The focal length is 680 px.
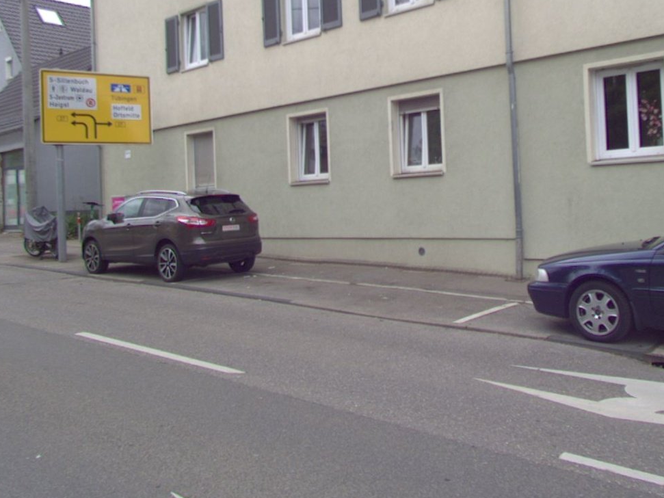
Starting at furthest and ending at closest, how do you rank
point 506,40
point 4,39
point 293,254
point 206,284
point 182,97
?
1. point 4,39
2. point 182,97
3. point 293,254
4. point 206,284
5. point 506,40

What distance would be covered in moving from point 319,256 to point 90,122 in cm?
672

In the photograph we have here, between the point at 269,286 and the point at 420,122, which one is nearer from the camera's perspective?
the point at 269,286

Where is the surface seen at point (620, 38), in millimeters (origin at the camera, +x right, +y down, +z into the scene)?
(4190, -2947, 9436)

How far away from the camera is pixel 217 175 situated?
1641cm

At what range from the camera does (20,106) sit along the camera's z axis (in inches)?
1072

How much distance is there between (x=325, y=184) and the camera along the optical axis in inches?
547

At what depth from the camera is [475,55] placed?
1111 cm

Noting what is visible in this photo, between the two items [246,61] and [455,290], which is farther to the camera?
[246,61]

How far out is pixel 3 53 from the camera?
3553 cm

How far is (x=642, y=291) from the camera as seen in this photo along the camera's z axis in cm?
634

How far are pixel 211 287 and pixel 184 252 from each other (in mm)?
1194

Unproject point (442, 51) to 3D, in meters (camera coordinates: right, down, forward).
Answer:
(1.92, -3.35, 11.59)

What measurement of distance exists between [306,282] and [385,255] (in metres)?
2.32

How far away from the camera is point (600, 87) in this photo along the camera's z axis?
994 centimetres

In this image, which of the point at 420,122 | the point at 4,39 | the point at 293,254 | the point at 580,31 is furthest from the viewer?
the point at 4,39

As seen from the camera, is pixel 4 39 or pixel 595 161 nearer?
pixel 595 161

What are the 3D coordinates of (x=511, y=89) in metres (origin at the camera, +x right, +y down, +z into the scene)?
(2.86, -2.46, 10.59)

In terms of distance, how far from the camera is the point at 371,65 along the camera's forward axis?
12715mm

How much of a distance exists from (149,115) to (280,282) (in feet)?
25.2

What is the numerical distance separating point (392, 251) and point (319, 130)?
317cm

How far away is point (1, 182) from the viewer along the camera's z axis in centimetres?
2601

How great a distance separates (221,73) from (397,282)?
784 centimetres
